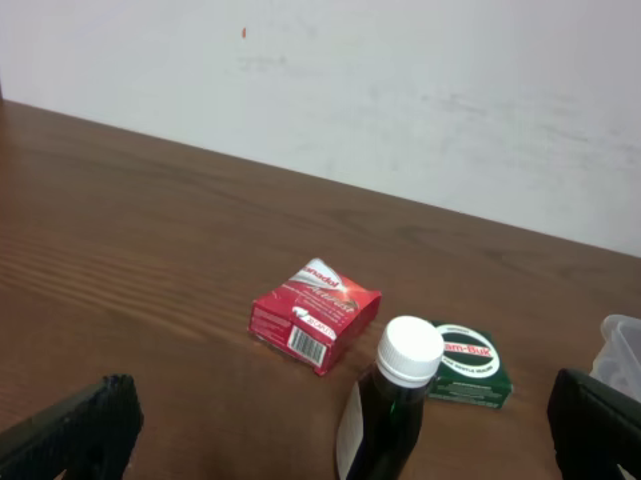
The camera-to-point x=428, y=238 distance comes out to 53.2 cm.
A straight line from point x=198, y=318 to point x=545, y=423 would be 28.0 cm long.
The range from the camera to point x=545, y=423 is 32.1 cm.
